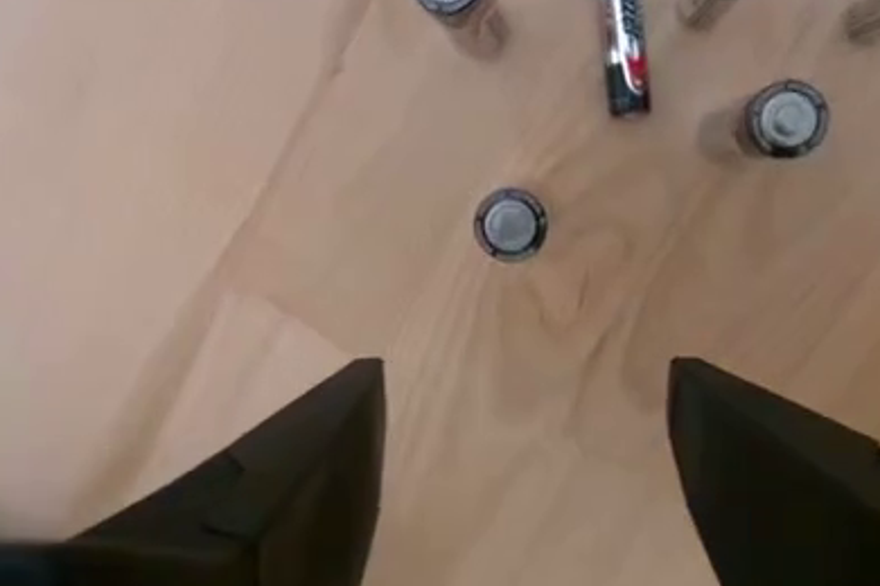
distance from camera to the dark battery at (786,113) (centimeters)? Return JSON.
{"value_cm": 13}
